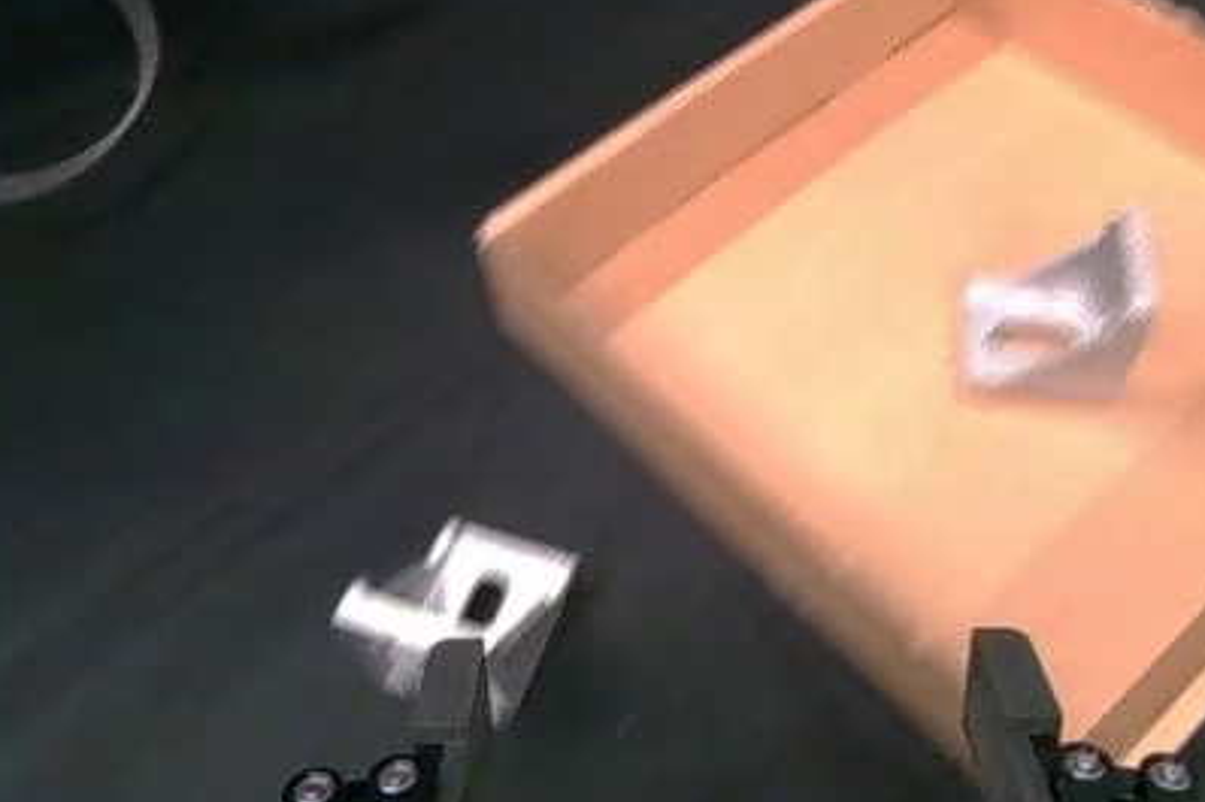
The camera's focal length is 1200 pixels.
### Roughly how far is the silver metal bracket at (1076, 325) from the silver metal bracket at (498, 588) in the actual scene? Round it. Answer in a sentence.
I'd say 17 cm.

